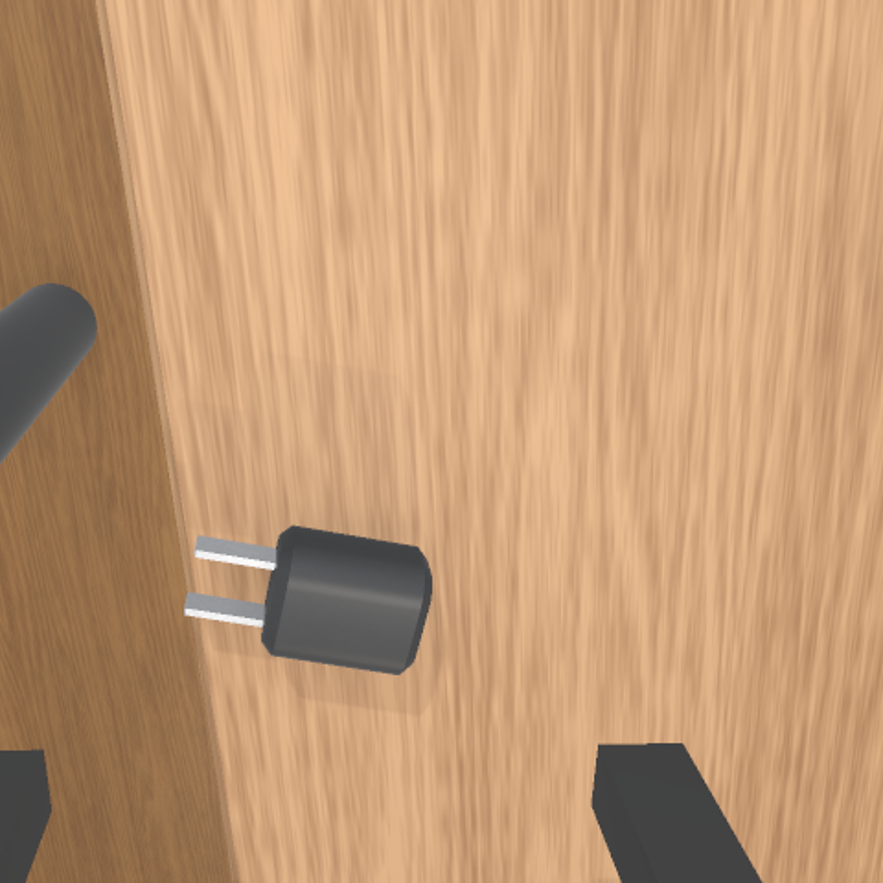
To be in line with the spot at column 580, row 414, the fingertips should slide 0.051 m right.
The fingertips lie closer to one of the plug at column 328, row 598 and the spot at column 262, row 166: the plug at column 328, row 598.
The up/down move of the end effector in its own frame that lines it up with the spot at column 580, row 414 is 0.029 m up.
Laterally, the spot at column 287, row 622 lies away from the gripper tips by 0.006 m left.
